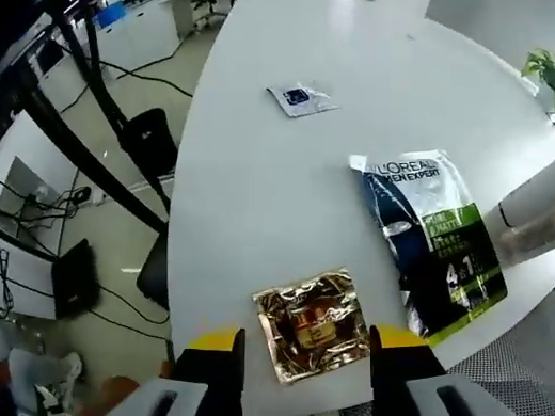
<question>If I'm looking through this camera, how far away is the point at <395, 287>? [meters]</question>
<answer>0.131 m</answer>
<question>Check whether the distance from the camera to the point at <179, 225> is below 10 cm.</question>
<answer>No</answer>
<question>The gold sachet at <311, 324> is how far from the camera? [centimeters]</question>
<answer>12.4 cm</answer>
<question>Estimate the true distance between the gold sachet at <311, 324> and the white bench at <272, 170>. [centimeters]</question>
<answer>11.6 cm</answer>
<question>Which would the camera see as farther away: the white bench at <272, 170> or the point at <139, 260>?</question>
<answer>The point at <139, 260></answer>
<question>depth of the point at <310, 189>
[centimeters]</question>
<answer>16.7 cm</answer>
